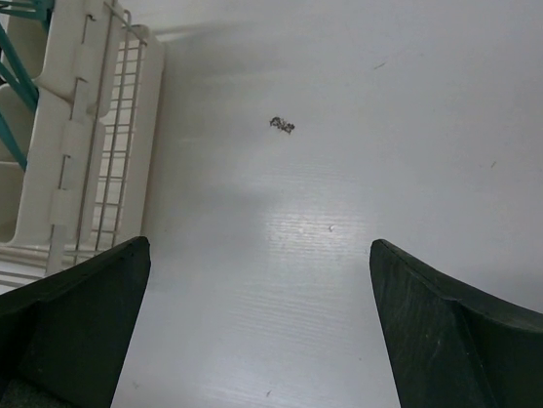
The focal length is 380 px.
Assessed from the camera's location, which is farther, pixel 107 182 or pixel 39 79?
pixel 107 182

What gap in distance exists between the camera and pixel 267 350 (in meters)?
0.387

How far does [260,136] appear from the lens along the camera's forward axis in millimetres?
417

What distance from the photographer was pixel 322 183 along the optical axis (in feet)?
1.266

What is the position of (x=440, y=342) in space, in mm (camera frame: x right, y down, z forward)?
(39, 32, 87)

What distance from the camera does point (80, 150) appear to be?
0.341m

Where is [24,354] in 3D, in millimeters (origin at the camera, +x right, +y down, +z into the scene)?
(-50, 30, 77)

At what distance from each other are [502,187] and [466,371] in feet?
0.990

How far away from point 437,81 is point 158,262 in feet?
1.157

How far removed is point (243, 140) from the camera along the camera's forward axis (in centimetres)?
42.5

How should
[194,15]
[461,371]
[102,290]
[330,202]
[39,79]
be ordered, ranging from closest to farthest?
[461,371]
[102,290]
[39,79]
[330,202]
[194,15]

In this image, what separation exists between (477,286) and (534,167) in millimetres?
112

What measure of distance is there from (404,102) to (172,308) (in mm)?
330

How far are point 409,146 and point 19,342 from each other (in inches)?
13.60

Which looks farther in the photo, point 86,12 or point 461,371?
point 86,12

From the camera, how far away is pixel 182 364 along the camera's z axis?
16.55 inches

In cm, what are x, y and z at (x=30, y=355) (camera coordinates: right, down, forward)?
(-5.0, 3.1, 7.8)

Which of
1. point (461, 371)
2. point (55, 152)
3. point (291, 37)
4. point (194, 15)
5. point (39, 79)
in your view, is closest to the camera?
point (461, 371)

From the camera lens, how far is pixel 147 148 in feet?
1.456

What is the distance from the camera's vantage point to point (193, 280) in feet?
1.401

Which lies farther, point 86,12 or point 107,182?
point 107,182

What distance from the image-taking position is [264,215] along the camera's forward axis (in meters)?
0.404

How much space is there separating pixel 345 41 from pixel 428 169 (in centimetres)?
15.9
